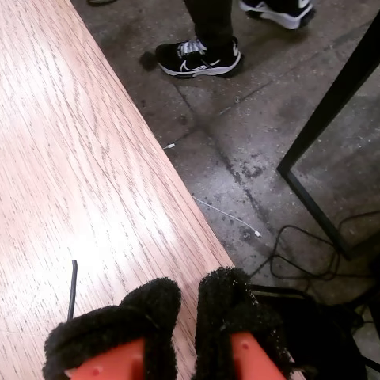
What's the camera's distance to pixel [250, 265]?
Options: 21 inches | 12 inches
Answer: 21 inches
What's the camera's distance to pixel [187, 174]?
Options: 22 inches | 41 inches
Answer: 22 inches
What's the camera's distance to pixel [182, 56]?
Options: 14 inches | 22 inches | 34 inches
Answer: 22 inches
What's the camera's distance to pixel [215, 66]?
Options: 83 inches | 43 inches | 11 inches | 22 inches
Answer: 22 inches
I'd like to know the distance between pixel [250, 265] and pixel [182, 56].
Options: 29 inches | 18 inches
Answer: 18 inches
